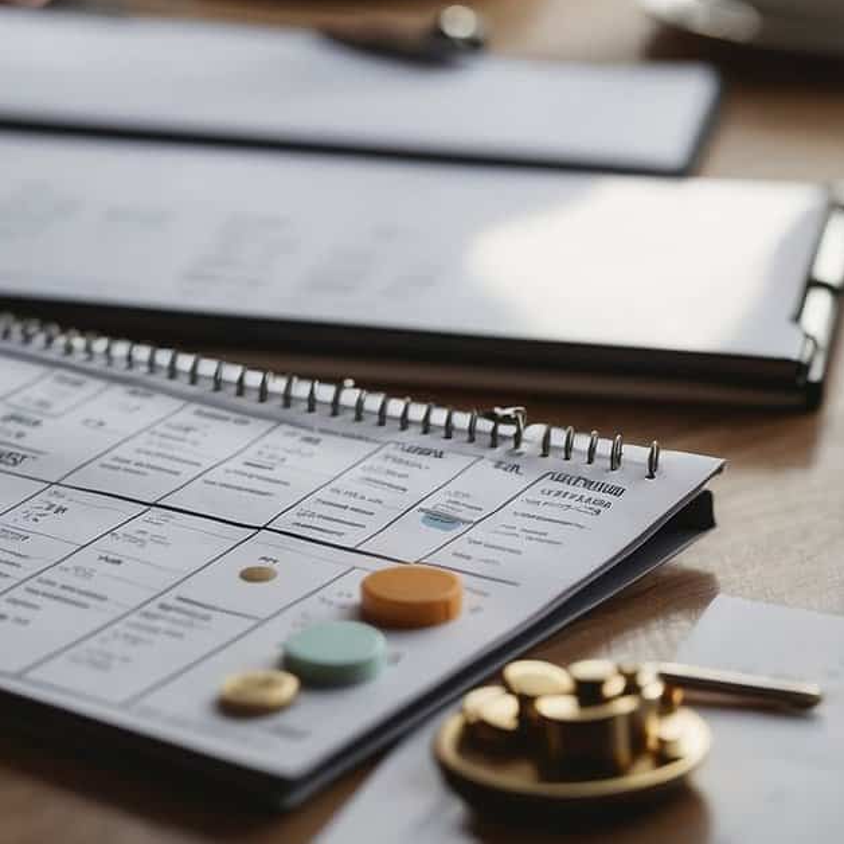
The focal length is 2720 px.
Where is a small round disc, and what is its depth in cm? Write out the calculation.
Location: (336, 652)
Edge pixels: (282, 656), (386, 651)
Apparent span = sqrt((386 - 282)**2 + (656 - 651)**2) = 104 px
Real span ~ 2.0 cm
Distance from the camera = focal length * real span / apparent span = 2720 * 2.0 / 104 = 52.3 cm
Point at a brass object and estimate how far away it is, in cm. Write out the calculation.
Location: (587, 731)
Edge pixels: (438, 757), (820, 692)
Apparent span = sqrt((820 - 438)**2 + (757 - 692)**2) = 387 px
Real span ~ 7.2 cm
Distance from the camera = focal length * real span / apparent span = 2720 * 7.2 / 387 = 50.6 cm
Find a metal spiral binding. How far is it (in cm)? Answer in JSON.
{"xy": [168, 356], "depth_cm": 65.1}
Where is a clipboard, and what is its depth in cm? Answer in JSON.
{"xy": [433, 352], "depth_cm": 67.2}
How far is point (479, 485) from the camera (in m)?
0.588
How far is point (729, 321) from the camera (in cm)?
67.0
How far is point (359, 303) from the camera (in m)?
0.694
